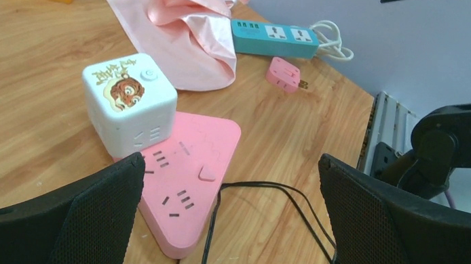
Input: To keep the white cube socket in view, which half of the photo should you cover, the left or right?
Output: right
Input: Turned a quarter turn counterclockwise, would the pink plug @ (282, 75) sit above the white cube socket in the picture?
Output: yes
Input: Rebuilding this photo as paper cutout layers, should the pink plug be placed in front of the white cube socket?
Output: no
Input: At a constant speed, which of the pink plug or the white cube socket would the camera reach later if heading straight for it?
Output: the pink plug
